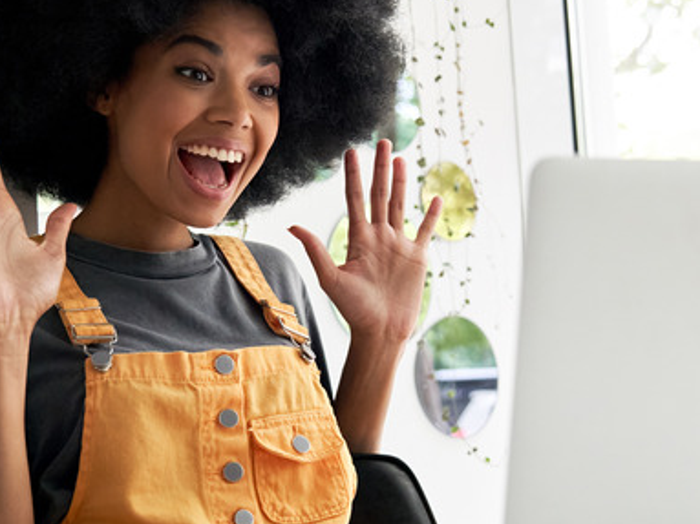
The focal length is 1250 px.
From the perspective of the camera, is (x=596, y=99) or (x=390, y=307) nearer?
(x=390, y=307)

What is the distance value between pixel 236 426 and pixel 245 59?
0.48m

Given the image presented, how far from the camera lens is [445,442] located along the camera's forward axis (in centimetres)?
256

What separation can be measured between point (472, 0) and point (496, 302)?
0.66 meters

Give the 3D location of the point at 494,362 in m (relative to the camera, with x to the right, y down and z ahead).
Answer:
(0.31, 0.22, 2.68)

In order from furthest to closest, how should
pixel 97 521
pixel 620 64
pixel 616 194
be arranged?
pixel 620 64 → pixel 97 521 → pixel 616 194

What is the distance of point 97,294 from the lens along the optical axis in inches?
59.0

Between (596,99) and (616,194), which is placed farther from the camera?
(596,99)

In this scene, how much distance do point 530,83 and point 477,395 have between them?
28.6 inches

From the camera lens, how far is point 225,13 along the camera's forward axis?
63.1 inches

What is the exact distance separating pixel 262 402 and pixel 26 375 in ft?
0.90

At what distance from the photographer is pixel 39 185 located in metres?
1.69

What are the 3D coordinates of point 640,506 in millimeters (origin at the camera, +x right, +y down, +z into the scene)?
(168, 142, 716)

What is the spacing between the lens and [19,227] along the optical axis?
4.26 feet

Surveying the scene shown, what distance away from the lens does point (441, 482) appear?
2.55 metres

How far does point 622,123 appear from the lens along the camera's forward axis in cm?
316

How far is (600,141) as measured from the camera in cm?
309

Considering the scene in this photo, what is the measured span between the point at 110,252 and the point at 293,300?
30 centimetres

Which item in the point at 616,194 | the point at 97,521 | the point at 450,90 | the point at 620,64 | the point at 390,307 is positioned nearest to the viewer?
the point at 616,194

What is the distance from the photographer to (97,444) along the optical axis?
1.37m

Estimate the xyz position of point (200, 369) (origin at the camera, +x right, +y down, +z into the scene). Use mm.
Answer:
(-170, 123, 1426)

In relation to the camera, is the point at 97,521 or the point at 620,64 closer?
the point at 97,521

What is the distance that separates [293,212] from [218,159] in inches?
28.5
